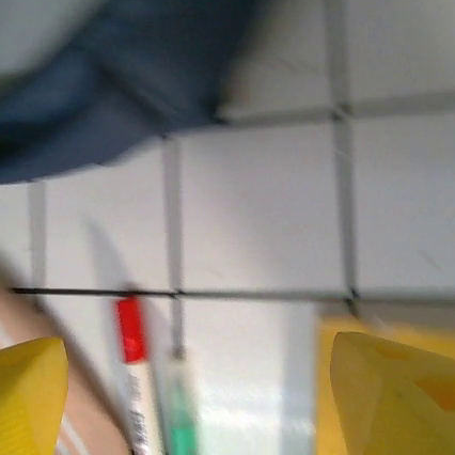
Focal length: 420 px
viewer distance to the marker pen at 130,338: 24.8 centimetres
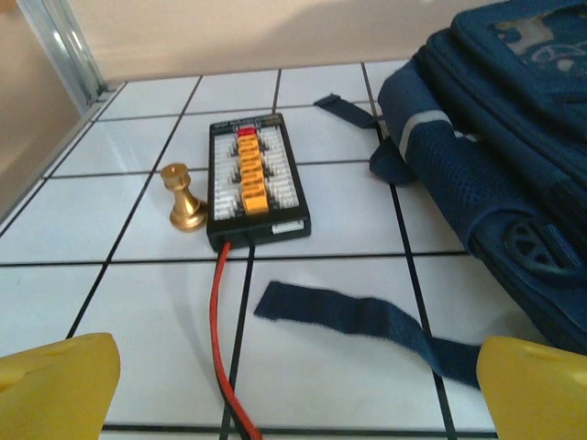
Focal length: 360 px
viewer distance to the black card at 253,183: 25.1 centimetres
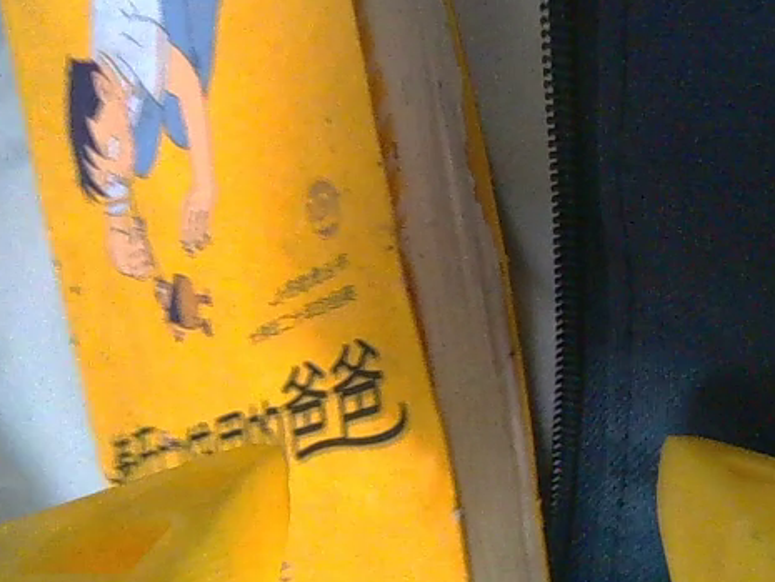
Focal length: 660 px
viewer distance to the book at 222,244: 13.3 centimetres
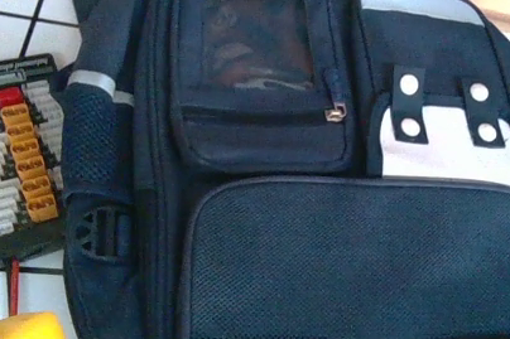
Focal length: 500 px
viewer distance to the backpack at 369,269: 28.3 centimetres
